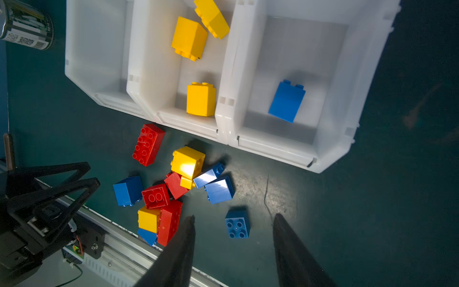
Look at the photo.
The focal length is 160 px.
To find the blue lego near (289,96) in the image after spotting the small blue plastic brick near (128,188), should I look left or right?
right

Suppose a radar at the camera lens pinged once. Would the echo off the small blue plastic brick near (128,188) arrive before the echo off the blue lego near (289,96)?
no

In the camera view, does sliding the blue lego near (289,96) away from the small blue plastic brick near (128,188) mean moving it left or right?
right

